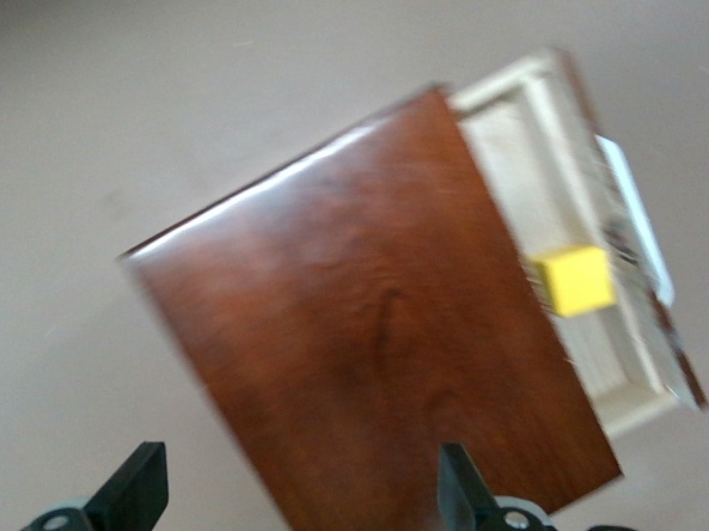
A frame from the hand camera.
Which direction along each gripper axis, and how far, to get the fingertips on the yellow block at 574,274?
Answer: Right by 21.6 cm, then up by 5.2 cm, then forward by 23.1 cm.
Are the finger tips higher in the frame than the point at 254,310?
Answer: No.
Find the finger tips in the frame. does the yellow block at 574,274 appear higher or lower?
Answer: Higher.
